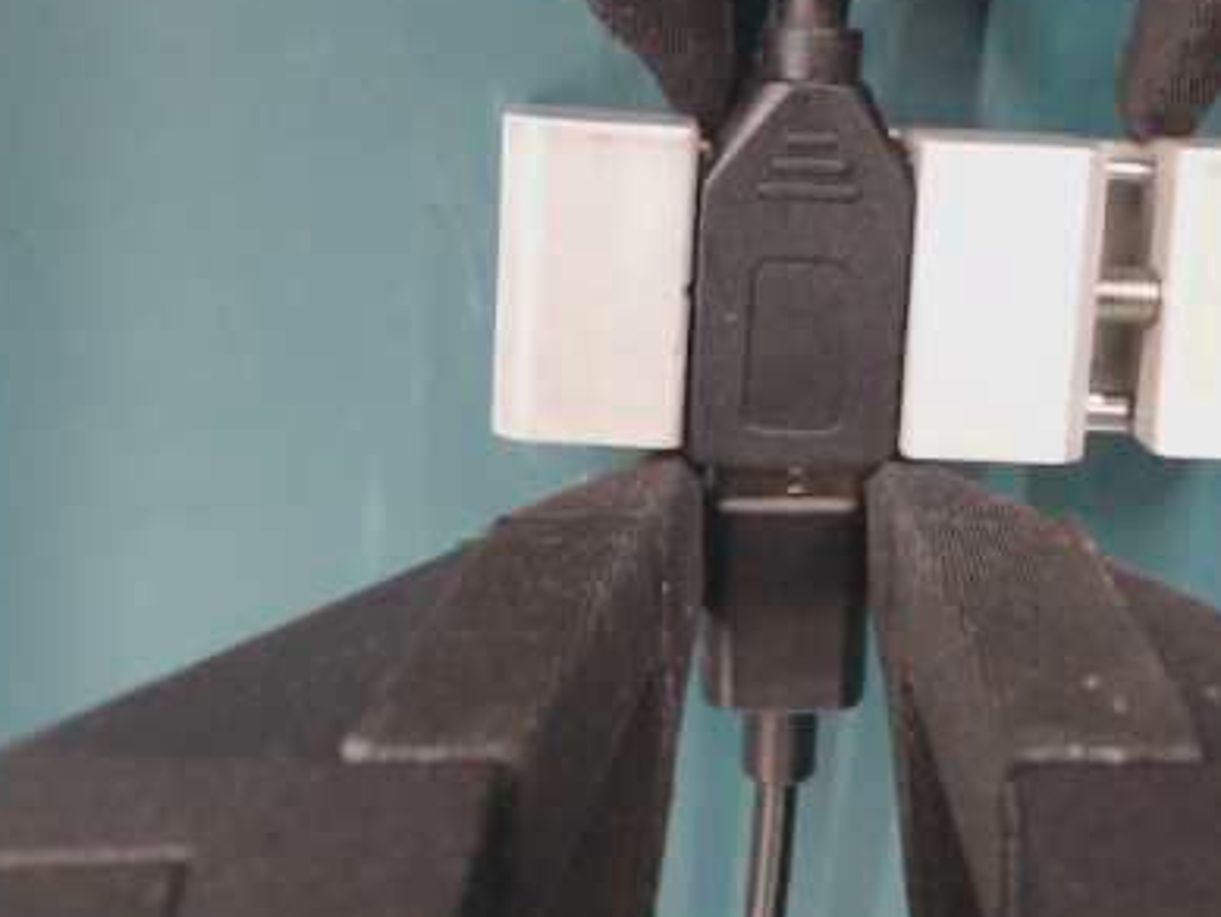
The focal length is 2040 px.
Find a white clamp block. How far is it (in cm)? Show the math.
Position in the image: (594, 180)
Endpoints: (583, 441), (602, 115)
Span in pixels = √((602 - 583)² + (441 - 115)²) = 327 px
Real span ≈ 2.7 cm
Depth = focal length × real span / span in pixels = 2040 × 2.7 / 327 = 16.8 cm
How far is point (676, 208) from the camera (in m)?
0.17
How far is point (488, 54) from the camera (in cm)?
18.0
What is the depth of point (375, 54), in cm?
17.9
